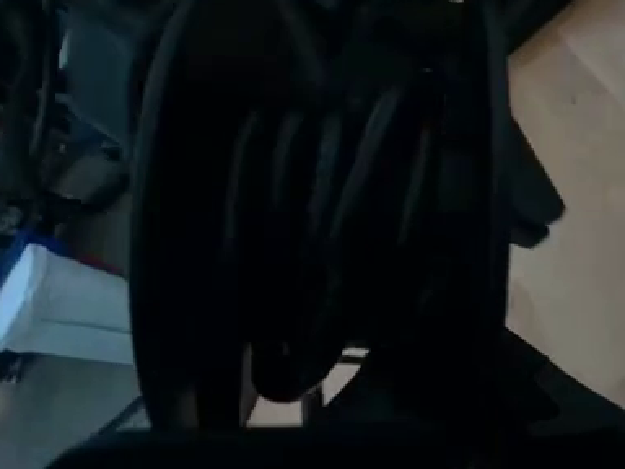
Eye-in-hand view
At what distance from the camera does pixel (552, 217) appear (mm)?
Pixel (552, 217) sits about 160 millimeters away.

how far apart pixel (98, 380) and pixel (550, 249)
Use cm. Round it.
It comes to 284 centimeters.

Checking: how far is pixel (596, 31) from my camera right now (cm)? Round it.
It's roughly 39 centimeters from the lens.

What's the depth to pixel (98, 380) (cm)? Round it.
I'd say 283 centimeters.

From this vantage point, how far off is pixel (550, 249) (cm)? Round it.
36 centimeters, roughly.

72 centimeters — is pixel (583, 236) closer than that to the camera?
yes

